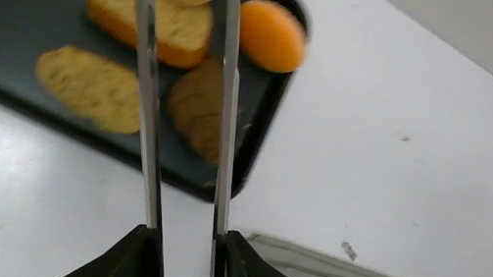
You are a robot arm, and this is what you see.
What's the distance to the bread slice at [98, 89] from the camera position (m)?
The camera is 0.342m from the bread slice at [98, 89].
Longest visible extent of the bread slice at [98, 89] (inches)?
3.8in end to end.
